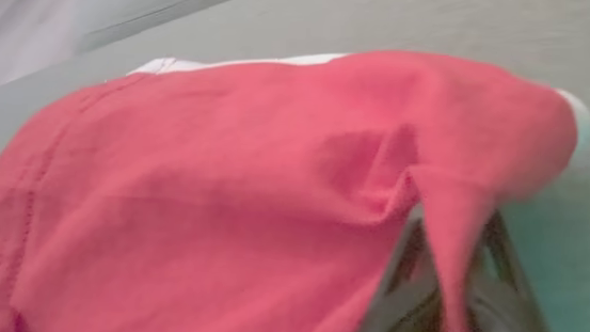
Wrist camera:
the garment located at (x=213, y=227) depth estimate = 12 cm.
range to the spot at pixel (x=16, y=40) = 194 cm.
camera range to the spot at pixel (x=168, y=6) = 58 cm.
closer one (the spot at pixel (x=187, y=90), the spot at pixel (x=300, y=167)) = The spot at pixel (x=300, y=167).
